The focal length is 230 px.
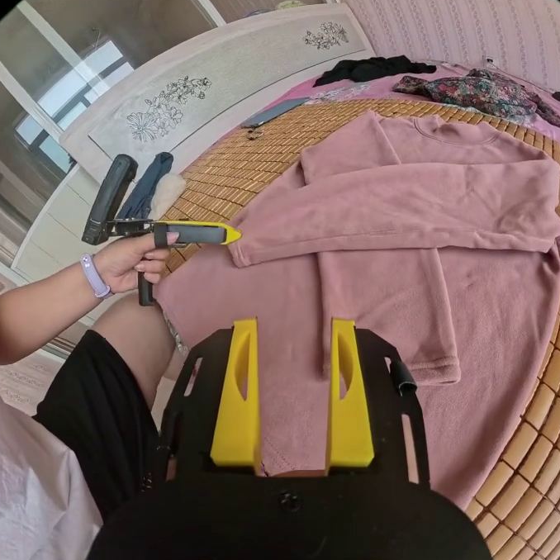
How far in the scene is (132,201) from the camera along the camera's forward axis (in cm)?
84.8

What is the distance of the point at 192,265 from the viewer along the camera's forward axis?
505mm

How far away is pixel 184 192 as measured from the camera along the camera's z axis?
90.6cm

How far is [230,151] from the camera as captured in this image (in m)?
0.967

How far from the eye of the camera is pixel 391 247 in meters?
0.303

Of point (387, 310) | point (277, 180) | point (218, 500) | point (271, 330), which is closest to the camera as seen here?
point (218, 500)

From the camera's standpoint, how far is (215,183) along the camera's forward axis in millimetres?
783

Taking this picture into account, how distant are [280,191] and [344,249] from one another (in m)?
0.253

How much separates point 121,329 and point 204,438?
1.683 ft

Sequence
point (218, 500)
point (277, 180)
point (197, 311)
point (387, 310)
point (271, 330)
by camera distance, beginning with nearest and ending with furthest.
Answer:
point (218, 500) < point (387, 310) < point (271, 330) < point (197, 311) < point (277, 180)

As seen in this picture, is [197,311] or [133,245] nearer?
[133,245]

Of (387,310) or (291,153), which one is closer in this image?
(387,310)

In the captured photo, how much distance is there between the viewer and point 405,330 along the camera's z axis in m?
0.237

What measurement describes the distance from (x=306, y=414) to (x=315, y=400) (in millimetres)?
20

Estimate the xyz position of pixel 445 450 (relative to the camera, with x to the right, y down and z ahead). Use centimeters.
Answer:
(16.6, 16.2, 15.0)

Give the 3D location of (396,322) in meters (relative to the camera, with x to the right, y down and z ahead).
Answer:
(0.137, 0.046, 0.246)

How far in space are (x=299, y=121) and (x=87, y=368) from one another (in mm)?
1049

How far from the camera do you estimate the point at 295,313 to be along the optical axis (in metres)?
0.321

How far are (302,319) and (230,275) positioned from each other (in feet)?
0.607

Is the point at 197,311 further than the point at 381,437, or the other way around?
the point at 197,311

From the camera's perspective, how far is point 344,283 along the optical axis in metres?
0.302

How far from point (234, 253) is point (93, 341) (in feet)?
1.170

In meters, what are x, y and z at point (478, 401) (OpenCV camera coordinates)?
(0.205, 0.116, 0.160)
